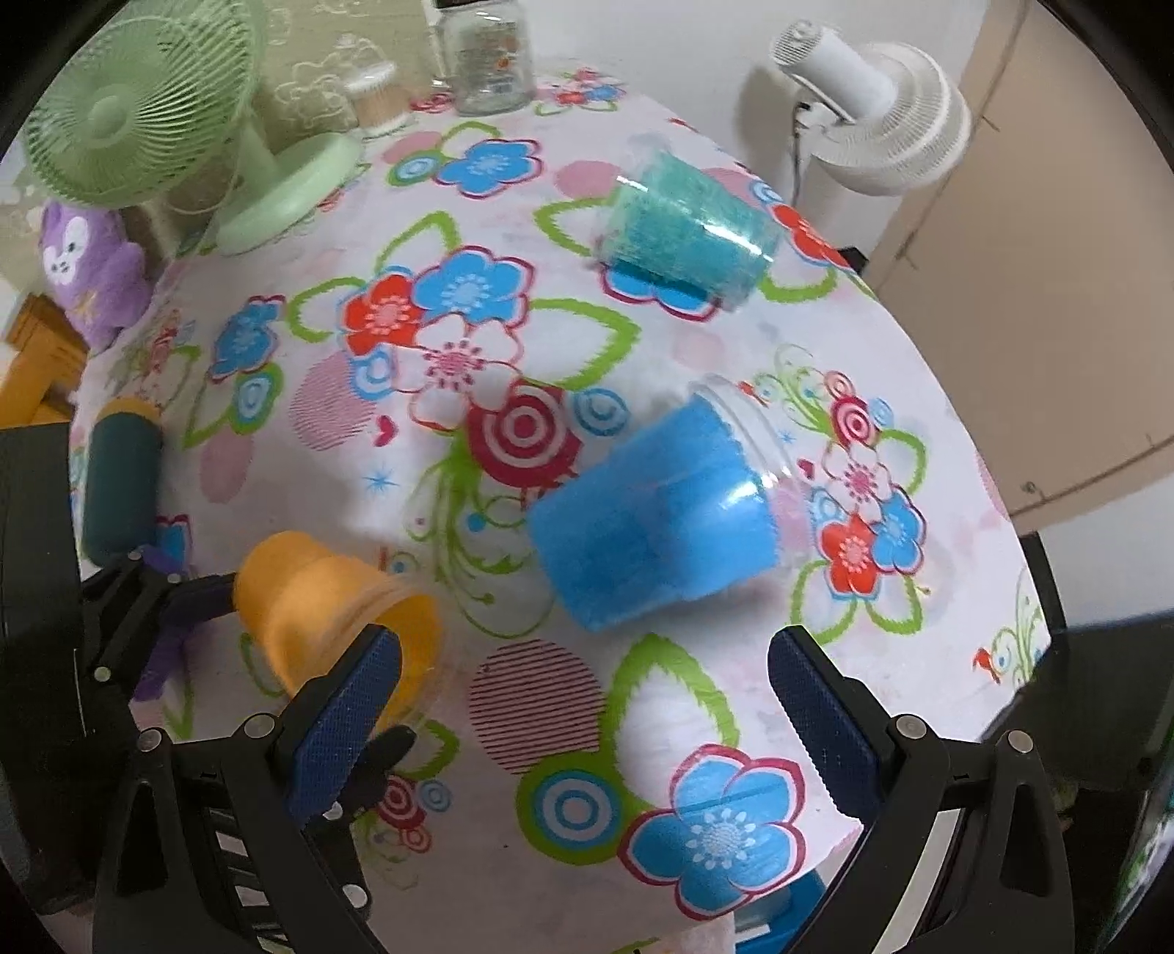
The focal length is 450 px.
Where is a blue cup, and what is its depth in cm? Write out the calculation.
Pixel: (698, 505)
Endpoints: (553, 586), (783, 448)
Size in the image = √((783 - 553)² + (586 - 448)²) = 268 px
Real size ≈ 8.2 cm
Depth = focal length × real size / size in the image = 450 × 8.2 / 268 = 13.8 cm
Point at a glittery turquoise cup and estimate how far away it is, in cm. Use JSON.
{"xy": [670, 223], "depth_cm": 17.8}
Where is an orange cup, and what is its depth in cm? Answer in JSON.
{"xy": [303, 597], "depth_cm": 12.8}
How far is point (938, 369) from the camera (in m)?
0.927
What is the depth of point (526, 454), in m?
0.205
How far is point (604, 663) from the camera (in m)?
0.179
